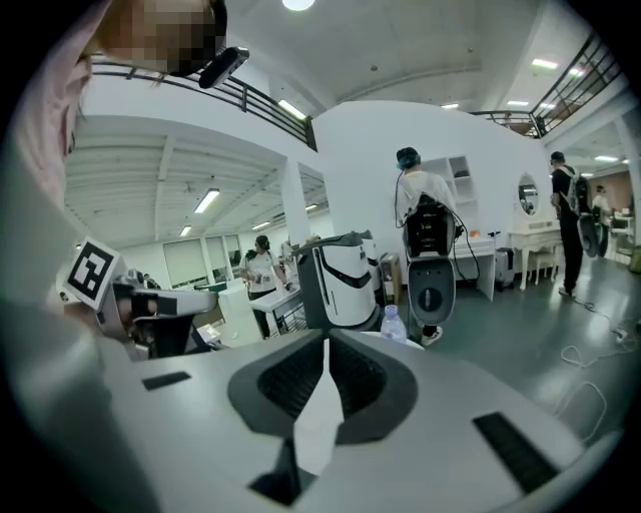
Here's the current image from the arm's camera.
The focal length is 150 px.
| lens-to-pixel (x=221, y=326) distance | 2.64 m. |
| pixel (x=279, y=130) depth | 1.81 m. |
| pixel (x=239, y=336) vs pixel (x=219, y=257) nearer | Pixel (x=239, y=336). |
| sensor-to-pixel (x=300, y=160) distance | 2.12 m. |
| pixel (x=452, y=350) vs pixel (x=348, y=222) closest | Pixel (x=452, y=350). |
